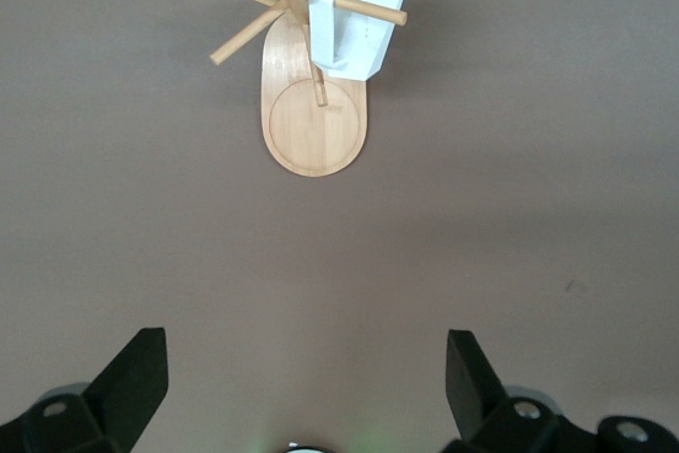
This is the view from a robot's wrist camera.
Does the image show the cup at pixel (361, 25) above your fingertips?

Yes.

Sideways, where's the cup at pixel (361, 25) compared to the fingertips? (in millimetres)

Around 30 millimetres to the right.

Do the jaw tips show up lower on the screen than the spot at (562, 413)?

No.

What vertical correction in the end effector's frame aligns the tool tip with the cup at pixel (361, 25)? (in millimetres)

It's 166 millimetres up.

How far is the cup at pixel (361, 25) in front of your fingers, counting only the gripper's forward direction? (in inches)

9.2 inches from the fingertips.

